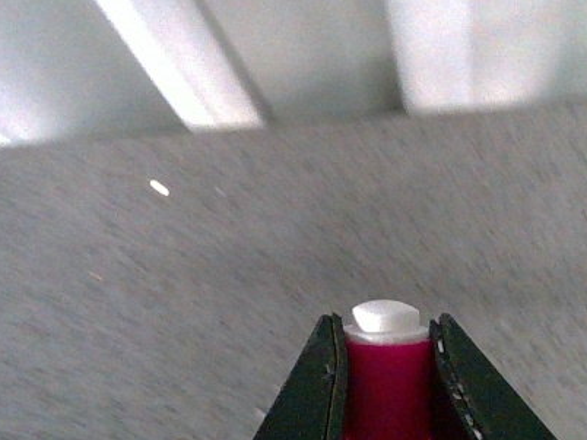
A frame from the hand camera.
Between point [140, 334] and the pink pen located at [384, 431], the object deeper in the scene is point [140, 334].
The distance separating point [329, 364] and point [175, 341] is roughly eight inches.
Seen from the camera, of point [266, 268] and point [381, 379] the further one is point [266, 268].
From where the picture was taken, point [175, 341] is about ten inches away.
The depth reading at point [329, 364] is three inches.
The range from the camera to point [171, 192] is twelve inches.
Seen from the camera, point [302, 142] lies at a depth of eleven inches.
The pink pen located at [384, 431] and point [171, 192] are nine inches apart.
